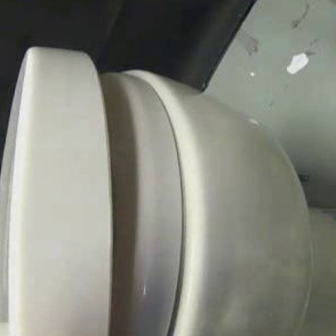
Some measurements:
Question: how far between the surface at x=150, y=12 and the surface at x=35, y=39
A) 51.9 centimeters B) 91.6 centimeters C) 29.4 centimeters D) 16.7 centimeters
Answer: C)

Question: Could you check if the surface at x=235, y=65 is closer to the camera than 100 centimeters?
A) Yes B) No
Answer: A)

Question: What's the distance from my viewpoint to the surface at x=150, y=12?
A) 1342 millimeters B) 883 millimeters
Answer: B)

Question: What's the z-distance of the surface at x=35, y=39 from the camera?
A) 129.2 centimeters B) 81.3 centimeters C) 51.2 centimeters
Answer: B)

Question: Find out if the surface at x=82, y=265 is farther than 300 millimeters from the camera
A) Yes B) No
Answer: B)

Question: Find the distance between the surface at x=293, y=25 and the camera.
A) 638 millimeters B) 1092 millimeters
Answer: A)

